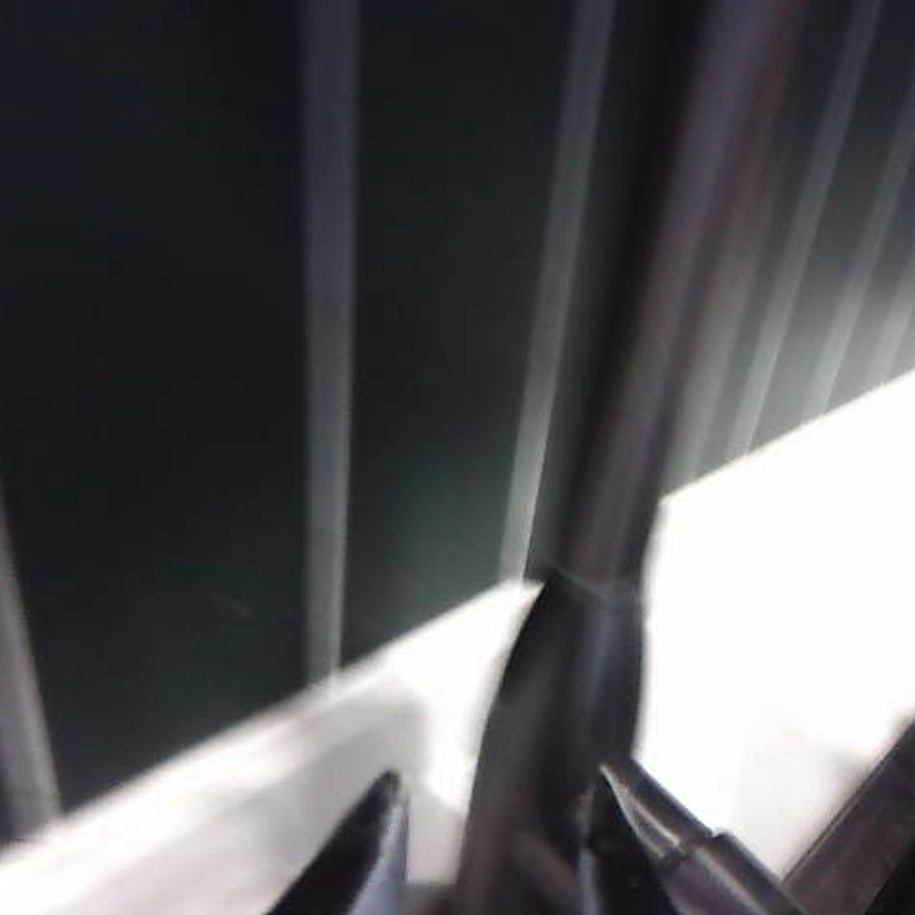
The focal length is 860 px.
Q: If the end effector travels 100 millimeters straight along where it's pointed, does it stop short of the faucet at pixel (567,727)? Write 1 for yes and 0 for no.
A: 0
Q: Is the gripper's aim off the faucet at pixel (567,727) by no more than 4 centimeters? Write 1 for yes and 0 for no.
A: 0
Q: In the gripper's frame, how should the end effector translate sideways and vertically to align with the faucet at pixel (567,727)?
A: right 5 millimeters and down 61 millimeters
